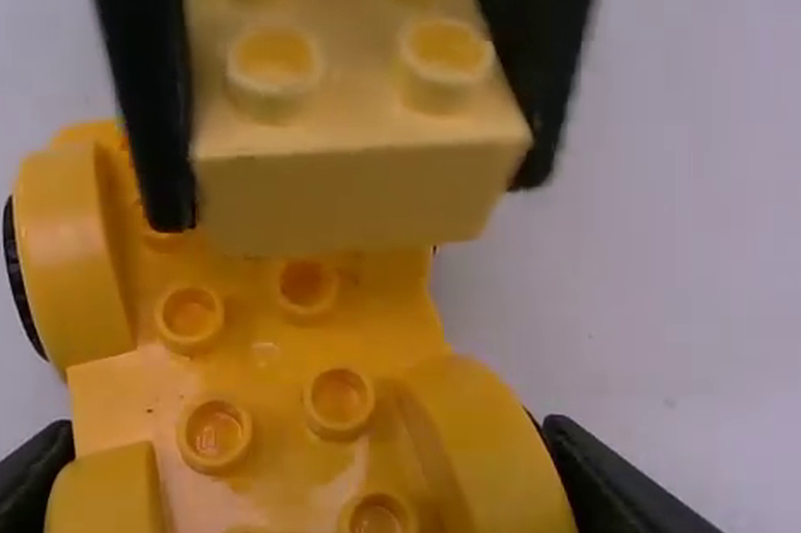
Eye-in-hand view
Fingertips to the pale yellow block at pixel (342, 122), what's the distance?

approximately 5.4 cm

